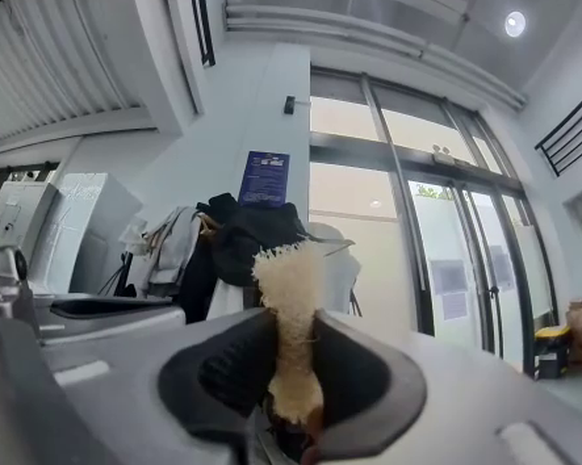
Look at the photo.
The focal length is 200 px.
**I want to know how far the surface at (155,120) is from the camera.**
~1.27 meters

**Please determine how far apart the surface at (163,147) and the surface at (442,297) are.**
~2.68 meters

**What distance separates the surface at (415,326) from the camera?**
~1.34 meters

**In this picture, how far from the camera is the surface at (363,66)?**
~2.51 meters

